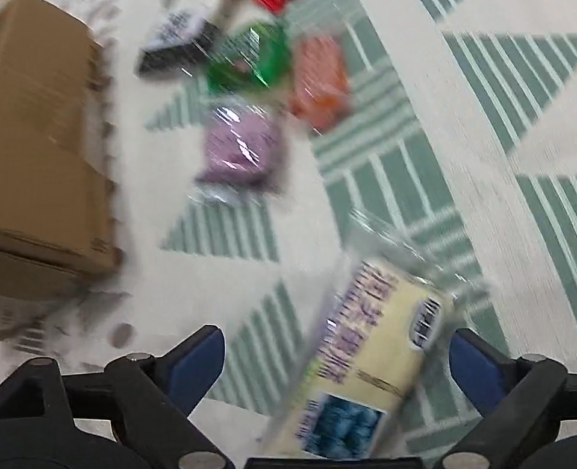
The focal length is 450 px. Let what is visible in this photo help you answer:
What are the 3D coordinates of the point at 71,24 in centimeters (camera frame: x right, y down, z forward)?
(-16.8, -15.6, 28.5)

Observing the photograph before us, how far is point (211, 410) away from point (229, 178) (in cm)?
11.7

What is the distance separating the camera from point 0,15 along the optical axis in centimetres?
26.3

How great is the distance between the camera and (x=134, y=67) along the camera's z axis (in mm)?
309

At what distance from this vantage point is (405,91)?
204 mm

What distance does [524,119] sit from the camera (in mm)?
174

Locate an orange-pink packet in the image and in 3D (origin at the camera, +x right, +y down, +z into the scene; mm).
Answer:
(320, 82), at (15, -76, 217)

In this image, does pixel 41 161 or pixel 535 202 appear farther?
pixel 41 161

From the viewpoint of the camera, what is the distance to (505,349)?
0.159 metres

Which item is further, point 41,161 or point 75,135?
point 75,135

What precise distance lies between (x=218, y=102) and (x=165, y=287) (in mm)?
110

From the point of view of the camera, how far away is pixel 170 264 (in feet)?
0.782

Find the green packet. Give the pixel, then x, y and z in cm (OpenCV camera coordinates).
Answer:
(250, 61), at (-2.1, -9.1, 22.5)

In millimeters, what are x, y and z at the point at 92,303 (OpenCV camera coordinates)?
(-121, 42, 257)

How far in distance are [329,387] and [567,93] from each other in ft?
0.538

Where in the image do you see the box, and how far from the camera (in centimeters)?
(15, 166), 20.2 centimeters

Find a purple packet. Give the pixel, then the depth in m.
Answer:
(241, 145), 0.216 m

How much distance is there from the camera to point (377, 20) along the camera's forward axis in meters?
0.225

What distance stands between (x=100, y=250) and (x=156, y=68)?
0.432ft

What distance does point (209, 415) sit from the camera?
21.0 centimetres
